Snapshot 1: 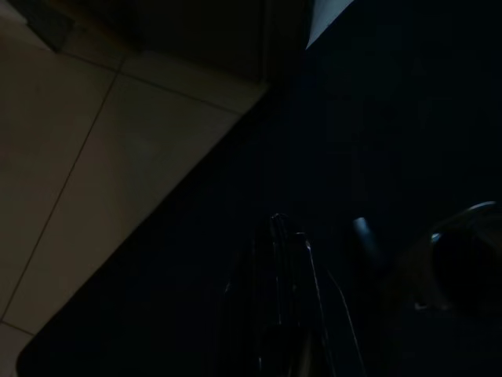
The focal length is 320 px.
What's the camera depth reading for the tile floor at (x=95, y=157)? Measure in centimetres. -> 76.5 cm
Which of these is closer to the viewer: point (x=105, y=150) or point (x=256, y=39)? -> Point (x=256, y=39)
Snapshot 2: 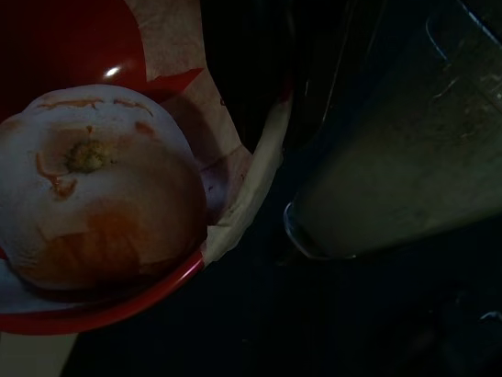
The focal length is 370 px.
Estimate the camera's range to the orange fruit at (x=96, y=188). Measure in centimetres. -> 11.4 cm
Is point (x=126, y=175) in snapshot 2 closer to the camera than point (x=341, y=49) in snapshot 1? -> Yep
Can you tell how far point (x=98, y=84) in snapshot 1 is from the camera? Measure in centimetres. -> 79.0 cm
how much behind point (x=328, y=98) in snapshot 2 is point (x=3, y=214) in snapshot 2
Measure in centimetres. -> 4.4 cm
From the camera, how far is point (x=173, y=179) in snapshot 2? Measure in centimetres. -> 12.3 cm
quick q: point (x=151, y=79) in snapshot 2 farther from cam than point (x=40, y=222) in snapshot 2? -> Yep
